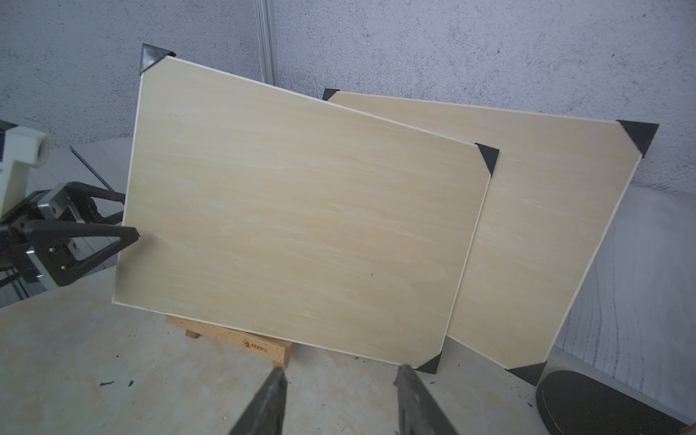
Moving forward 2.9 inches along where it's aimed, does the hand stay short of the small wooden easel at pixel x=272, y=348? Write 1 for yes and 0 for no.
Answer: 1
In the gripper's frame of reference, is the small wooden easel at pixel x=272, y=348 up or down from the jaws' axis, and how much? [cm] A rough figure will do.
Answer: down: 19 centimeters
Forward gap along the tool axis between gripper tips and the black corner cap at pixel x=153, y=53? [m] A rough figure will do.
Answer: 0.27 meters
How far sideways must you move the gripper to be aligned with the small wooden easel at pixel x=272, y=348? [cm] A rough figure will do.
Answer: left: 10 centimeters
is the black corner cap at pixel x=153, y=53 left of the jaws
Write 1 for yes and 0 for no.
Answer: 1
